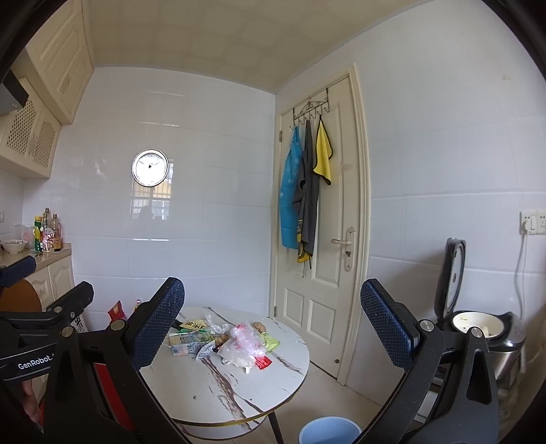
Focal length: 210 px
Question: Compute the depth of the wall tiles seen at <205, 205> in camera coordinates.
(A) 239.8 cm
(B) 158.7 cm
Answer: B

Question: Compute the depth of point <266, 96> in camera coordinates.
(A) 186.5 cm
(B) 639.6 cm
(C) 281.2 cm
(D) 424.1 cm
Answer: A

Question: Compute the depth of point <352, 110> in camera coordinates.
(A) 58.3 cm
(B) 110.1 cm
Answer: B

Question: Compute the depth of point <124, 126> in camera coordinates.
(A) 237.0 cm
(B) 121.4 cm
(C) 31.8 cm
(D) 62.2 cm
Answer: B

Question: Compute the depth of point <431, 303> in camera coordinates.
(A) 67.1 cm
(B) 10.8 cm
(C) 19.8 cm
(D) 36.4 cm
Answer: A

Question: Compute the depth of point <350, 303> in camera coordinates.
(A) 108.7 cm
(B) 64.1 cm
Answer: A

